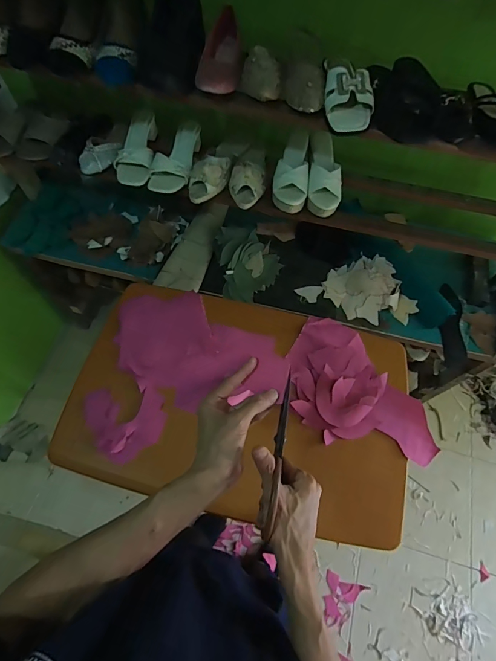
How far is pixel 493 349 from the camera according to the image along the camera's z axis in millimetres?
1014

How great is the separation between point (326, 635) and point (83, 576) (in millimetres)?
254

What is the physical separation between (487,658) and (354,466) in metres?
1.035

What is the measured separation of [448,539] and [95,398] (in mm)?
1339

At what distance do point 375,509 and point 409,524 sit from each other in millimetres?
797

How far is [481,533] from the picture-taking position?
129.5 cm

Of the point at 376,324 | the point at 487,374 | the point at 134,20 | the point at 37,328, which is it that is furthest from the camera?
the point at 487,374

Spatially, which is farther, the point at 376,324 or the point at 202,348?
the point at 376,324

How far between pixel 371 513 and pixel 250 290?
2.024ft

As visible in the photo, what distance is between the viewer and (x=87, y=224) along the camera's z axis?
42.58 inches

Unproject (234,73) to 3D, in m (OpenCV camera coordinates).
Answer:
(-0.026, -0.483, 0.662)

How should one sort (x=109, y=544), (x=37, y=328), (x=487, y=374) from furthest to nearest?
(x=487, y=374) → (x=37, y=328) → (x=109, y=544)

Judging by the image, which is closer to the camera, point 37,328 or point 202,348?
point 202,348

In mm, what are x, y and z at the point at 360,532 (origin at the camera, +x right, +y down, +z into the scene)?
(219, 393, 685)

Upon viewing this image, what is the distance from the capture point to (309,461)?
0.746m

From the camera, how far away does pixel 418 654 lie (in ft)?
3.725

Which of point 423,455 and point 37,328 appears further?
point 37,328

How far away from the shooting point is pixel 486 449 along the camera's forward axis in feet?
4.686

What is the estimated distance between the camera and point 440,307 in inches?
38.20

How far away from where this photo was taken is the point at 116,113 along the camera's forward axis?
935 mm

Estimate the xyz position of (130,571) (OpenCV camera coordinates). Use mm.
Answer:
(-122, 251, 367)

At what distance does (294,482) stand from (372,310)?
2.297ft

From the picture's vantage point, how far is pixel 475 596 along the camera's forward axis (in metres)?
1.210
